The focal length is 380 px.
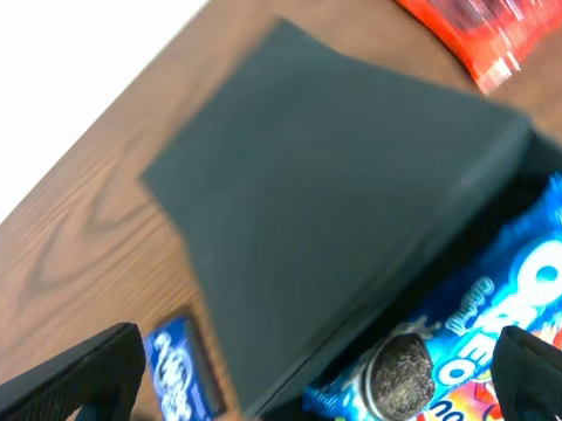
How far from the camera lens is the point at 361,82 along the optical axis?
0.267m

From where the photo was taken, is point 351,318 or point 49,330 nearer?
point 351,318

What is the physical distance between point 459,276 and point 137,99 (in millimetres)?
347

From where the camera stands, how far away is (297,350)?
0.185 meters

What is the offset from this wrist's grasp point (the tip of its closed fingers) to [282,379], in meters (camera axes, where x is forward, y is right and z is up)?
(0.088, -0.007, -0.048)

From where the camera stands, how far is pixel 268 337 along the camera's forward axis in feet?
0.663

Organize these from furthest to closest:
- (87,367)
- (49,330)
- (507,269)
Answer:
(49,330), (507,269), (87,367)

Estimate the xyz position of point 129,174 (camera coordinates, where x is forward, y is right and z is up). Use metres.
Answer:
(0.375, -0.143, 0.034)

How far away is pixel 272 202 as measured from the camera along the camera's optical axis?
0.263 m

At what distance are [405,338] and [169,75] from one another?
1.083 ft

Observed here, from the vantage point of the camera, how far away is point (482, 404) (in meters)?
0.193

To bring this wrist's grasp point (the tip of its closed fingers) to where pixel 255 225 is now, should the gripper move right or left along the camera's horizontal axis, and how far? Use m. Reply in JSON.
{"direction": "left", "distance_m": 0.024}

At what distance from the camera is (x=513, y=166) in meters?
0.174

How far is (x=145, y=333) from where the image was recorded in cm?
32.3

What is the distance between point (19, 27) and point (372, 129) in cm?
32.7

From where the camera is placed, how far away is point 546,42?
244 millimetres

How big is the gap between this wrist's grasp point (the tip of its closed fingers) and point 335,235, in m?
0.117

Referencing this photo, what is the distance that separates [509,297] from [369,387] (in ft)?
0.276

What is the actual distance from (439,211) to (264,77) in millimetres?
218

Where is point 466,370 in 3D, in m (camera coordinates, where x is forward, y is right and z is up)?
(0.178, 0.091, -0.078)

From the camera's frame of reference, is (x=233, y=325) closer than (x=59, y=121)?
Yes

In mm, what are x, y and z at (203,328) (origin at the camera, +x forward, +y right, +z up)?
(302, -60, -92)

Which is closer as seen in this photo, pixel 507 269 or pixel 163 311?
pixel 507 269

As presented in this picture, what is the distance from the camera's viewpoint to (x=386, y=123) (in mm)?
226

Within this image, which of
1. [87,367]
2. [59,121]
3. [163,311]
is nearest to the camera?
[87,367]

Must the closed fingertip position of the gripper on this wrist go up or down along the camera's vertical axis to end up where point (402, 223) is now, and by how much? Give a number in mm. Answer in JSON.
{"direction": "up", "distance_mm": 27}
